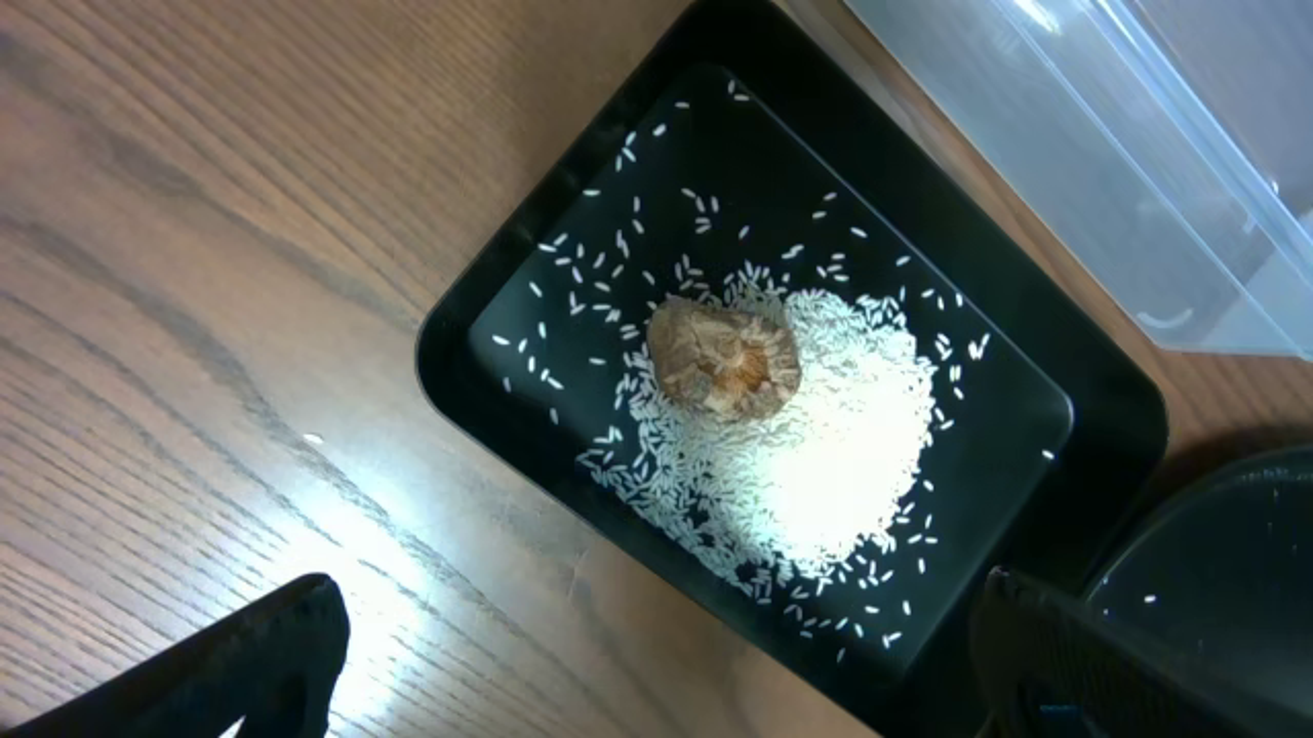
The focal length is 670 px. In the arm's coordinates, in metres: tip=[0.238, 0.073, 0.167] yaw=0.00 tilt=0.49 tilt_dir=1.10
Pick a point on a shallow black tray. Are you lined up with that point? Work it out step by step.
Shallow black tray: at (790, 144)
Where the gripper would land: (554, 444)
Offset right in the image ≈ 0.097 m
Offset up in the image ≈ 0.126 m
Image right, in the arm's axes = (cos(yaw), sin(yaw)) = (cos(0.00), sin(0.00)) = (1.000, 0.000)
Image up, in the arm's axes = (-sin(yaw), cos(yaw)) = (0.000, 1.000)
Move = offset right * image right + offset up * image up = 0.097 * (1.000, 0.000) + 0.126 * (0.000, 1.000) = (0.097, 0.126) m
Goal = tip + move = (0.238, 0.073) + (0.097, 0.126) = (0.335, 0.199) m
Distance to move = sqrt(0.097^2 + 0.126^2) = 0.159 m
Lined up (within 0.02 m)? 0.159 >= 0.02, so no
